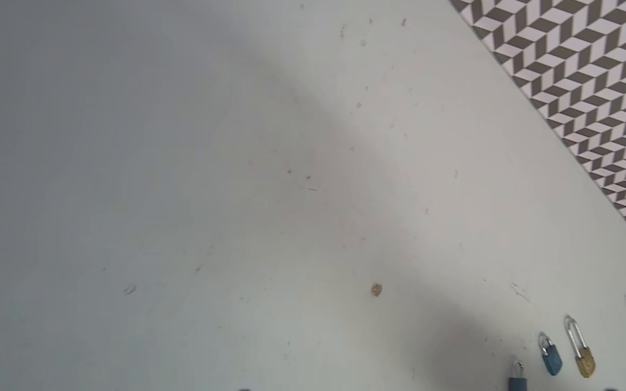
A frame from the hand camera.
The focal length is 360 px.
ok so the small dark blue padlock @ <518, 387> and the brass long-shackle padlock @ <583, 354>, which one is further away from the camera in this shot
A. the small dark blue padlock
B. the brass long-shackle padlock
B.

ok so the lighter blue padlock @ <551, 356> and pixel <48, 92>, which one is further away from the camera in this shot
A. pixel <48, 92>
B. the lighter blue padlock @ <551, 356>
B.

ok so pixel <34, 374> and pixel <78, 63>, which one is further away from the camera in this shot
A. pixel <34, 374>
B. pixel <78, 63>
B.

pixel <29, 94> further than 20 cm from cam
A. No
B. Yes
B.

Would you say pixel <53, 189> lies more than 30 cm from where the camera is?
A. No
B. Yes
A.

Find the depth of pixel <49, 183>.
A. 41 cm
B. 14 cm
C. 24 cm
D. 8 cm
C.

